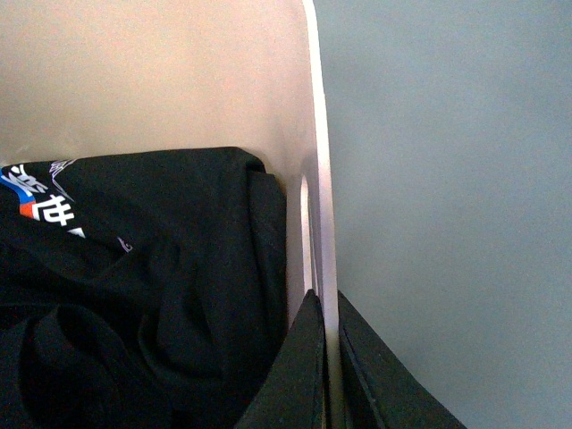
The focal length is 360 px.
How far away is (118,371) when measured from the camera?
0.713ft

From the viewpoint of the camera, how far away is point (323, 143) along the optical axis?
9.2cm

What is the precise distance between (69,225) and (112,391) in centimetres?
12.8

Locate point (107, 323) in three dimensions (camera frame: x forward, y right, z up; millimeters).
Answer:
(232, -118, -69)

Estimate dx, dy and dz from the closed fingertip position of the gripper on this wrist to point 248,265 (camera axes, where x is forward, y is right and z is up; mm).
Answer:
(110, -31, -5)

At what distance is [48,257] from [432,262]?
32.8 cm

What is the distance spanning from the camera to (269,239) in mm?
220

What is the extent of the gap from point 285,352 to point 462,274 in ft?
1.052

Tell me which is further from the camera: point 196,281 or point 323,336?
point 196,281

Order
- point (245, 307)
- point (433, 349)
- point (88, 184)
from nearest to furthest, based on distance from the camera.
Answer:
point (245, 307) → point (88, 184) → point (433, 349)

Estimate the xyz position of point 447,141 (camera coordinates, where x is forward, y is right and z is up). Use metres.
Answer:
(0.391, 0.177, 0.085)

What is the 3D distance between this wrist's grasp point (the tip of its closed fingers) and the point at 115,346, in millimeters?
175

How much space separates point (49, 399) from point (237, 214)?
15.7cm

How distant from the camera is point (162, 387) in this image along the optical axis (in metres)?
0.211

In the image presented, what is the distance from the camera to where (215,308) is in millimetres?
206

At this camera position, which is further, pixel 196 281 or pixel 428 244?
pixel 428 244

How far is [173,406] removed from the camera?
0.701 feet

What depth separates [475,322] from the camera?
0.327m

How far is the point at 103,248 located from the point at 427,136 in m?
0.340

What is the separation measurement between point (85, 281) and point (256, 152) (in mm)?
148

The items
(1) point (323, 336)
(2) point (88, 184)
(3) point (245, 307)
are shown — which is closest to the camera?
(1) point (323, 336)

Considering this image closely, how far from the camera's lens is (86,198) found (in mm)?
261

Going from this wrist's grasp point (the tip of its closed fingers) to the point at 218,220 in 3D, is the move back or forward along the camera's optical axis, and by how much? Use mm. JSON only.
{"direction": "forward", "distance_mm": 130}

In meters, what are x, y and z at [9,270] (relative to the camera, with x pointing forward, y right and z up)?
(0.257, -0.202, -0.038)

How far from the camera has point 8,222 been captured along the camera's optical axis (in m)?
0.263

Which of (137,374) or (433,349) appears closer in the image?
(137,374)

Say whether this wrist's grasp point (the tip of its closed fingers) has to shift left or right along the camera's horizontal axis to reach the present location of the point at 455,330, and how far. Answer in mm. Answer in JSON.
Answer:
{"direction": "right", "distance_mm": 148}
